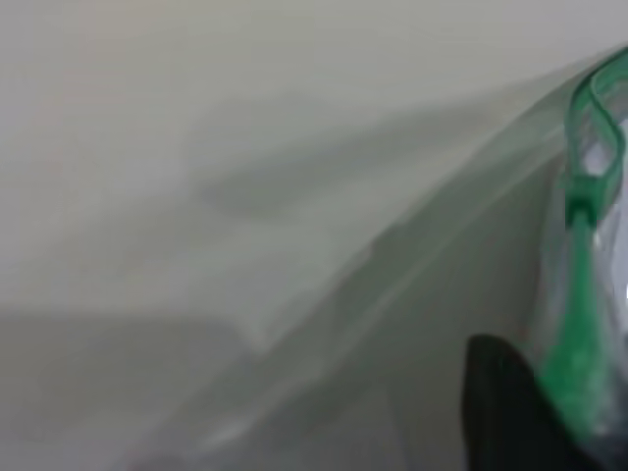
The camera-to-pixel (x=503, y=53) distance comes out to 15.8 cm.
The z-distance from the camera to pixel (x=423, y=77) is 15.2 cm.
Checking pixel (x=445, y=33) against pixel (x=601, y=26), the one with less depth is pixel (x=445, y=33).
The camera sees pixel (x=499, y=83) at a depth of 16.0 cm.
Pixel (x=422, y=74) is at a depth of 15.1 cm.
